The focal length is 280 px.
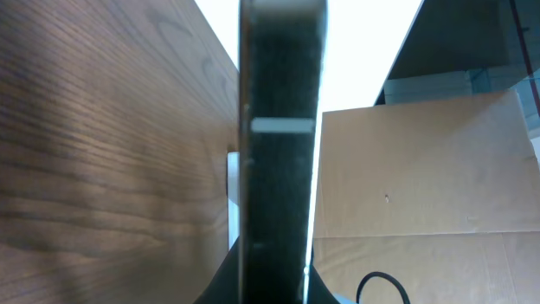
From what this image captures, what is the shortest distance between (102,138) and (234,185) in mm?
310

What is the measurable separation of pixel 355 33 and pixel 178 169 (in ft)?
1.468

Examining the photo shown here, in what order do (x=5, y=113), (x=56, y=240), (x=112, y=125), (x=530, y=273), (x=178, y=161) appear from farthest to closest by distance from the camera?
(x=530, y=273) > (x=178, y=161) > (x=112, y=125) > (x=56, y=240) > (x=5, y=113)

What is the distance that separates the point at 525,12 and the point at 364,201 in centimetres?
260.8

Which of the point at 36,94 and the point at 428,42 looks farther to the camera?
the point at 428,42

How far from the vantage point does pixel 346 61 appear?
675 millimetres

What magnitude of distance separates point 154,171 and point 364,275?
768mm

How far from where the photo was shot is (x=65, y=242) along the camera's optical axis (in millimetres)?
186

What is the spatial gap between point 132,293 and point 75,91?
176 millimetres

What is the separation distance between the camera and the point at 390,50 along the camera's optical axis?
633mm

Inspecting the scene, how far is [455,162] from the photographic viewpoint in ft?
2.733

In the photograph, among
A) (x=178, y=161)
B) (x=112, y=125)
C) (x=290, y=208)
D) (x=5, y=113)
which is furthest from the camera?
(x=178, y=161)

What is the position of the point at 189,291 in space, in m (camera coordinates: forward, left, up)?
(0.351, 0.100, -0.175)

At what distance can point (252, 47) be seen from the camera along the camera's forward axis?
0.045 meters

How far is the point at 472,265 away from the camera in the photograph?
0.786 m

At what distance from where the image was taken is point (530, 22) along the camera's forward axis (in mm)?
2252

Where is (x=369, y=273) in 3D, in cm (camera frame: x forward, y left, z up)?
(84.2, -29.8, -36.4)

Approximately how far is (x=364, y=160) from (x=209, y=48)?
0.610 m

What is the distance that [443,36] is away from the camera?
5.656 feet

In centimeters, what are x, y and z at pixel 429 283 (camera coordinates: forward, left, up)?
(80.4, -46.0, -37.9)

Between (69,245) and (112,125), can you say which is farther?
(112,125)

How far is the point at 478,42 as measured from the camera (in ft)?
5.628

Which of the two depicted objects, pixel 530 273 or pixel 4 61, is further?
pixel 530 273
